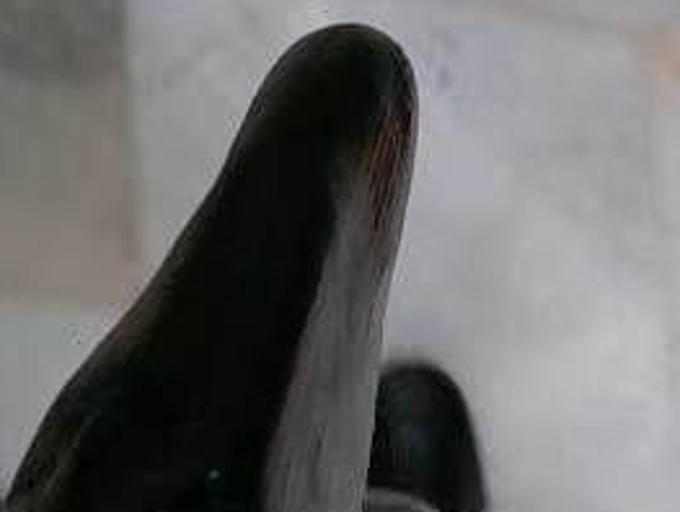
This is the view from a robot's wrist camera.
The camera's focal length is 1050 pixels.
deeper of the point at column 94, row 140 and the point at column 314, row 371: The point at column 94, row 140
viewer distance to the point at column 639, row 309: 584 mm
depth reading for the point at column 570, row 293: 586 mm
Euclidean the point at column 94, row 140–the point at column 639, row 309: 323 mm
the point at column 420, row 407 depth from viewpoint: 587 mm
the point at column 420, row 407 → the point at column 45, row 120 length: 263 mm
